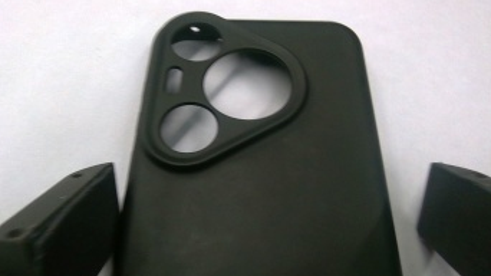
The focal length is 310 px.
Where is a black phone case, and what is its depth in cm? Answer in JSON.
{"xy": [257, 253], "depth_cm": 8.2}
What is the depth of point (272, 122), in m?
0.096
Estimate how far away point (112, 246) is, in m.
0.080
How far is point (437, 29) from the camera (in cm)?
12.9
